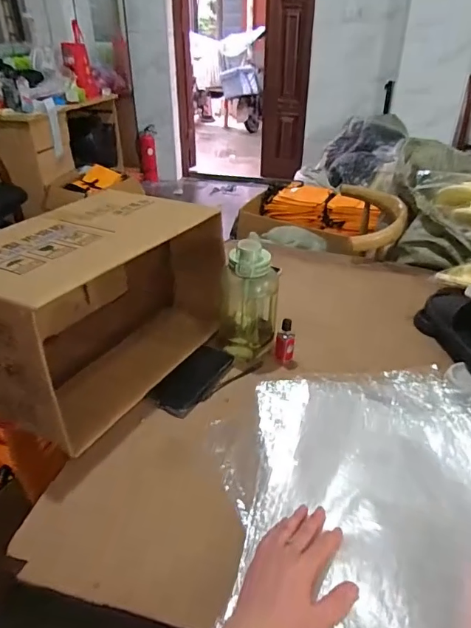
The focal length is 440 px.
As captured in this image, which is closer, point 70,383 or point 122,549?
point 122,549

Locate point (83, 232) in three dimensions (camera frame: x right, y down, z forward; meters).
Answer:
(-0.249, -0.134, 0.729)

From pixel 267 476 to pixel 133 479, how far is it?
226 millimetres

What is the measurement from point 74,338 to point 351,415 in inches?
24.37

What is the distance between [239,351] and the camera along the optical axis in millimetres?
817

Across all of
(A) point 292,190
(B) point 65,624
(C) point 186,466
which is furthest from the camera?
(A) point 292,190

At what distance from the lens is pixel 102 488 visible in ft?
2.158

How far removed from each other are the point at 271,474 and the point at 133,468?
0.227 metres

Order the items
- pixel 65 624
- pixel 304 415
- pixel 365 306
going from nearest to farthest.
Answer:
pixel 304 415
pixel 365 306
pixel 65 624

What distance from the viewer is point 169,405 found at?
73.1 cm

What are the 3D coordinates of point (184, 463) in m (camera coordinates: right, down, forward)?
(-0.083, 0.248, 0.743)

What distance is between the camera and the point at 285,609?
448mm

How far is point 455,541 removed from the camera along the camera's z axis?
1.741 ft

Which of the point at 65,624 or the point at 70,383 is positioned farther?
the point at 65,624

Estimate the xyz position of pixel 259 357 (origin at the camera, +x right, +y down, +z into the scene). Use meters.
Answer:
(0.045, 0.082, 0.827)

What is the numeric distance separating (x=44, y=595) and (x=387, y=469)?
37.52 inches

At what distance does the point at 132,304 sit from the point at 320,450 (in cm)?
59.8

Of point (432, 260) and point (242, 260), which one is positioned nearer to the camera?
point (242, 260)

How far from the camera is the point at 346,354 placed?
2.704 ft

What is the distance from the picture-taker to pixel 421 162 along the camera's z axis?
1.502m

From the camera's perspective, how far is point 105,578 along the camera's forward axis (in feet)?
2.180

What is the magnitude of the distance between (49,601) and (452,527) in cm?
100.1

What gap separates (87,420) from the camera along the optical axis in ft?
2.672
